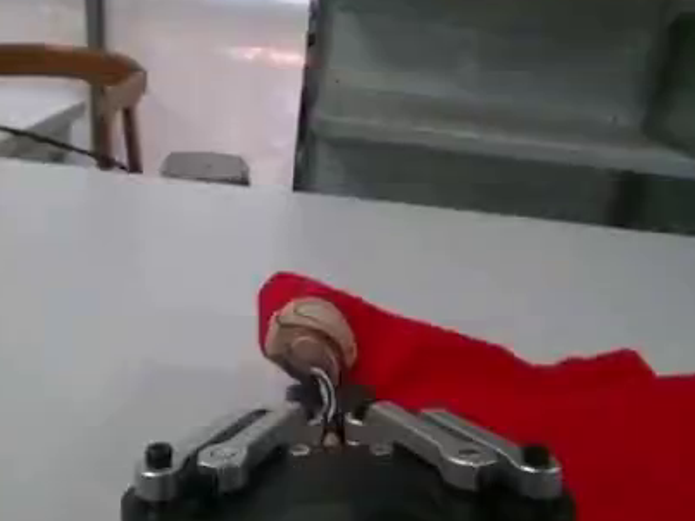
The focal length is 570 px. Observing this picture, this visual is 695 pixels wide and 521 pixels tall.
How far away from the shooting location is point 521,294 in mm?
465

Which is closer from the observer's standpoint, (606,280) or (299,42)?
(606,280)

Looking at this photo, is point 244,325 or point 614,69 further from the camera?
point 614,69

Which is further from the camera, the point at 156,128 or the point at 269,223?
the point at 156,128

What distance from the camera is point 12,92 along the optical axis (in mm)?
867

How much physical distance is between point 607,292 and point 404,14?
1.22 m

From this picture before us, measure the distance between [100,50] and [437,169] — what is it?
1032 millimetres

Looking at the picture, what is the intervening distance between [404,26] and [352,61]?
16.0 centimetres

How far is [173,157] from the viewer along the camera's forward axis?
167.1 centimetres

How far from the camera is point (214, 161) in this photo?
1678 mm

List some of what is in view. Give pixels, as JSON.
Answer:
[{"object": "red shirt", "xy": [569, 428]}]

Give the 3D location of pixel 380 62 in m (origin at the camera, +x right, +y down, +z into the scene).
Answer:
(0.085, -0.539, 1.558)

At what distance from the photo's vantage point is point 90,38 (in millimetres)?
1722

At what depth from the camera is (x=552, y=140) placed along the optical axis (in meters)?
1.35

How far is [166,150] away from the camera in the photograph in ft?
6.14

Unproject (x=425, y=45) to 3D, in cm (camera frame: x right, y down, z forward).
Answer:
(20.3, -57.5, 153.8)

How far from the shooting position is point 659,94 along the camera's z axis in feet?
5.23

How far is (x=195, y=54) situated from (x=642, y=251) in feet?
5.03
